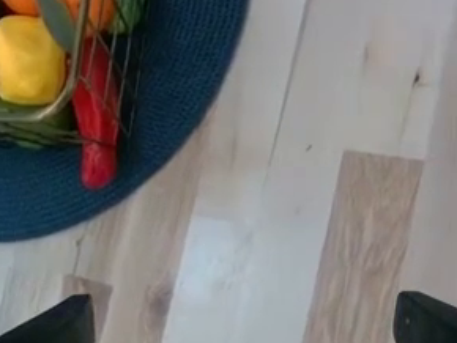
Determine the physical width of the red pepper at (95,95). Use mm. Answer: ~27 mm
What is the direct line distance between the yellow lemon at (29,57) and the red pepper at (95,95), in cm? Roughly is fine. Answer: ~5 cm
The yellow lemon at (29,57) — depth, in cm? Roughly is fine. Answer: ~31 cm
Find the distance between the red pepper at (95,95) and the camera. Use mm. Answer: ~329 mm
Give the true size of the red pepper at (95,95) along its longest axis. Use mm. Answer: ~97 mm
